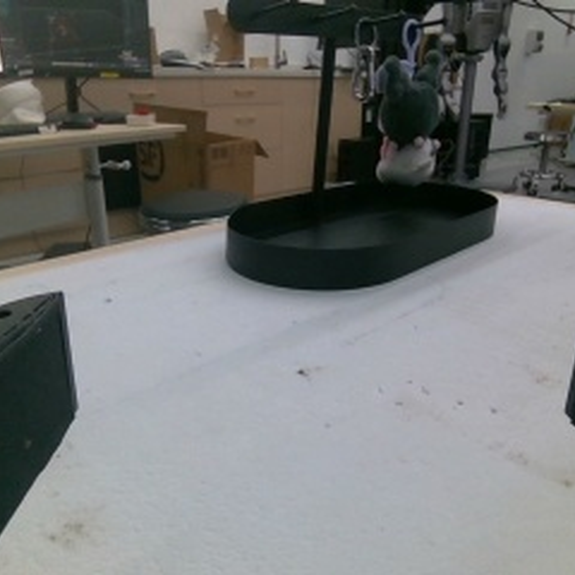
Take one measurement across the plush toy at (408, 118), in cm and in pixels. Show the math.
Physical span ≈ 5.8 cm
Edges: (378, 117), (438, 119)
Apparent span = √((438 - 378)² + (119 - 117)²) = 60 px
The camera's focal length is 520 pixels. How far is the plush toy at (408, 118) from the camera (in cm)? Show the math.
Depth = focal length · physical span / apparent span = 520 · 5.8 / 60 = 50.3 cm
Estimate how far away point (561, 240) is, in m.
0.47
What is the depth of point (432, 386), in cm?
24.9
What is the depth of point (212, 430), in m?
0.22
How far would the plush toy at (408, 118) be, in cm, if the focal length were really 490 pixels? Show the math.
Depth = focal length · physical span / apparent span = 490 · 5.8 / 60 = 47.4 cm
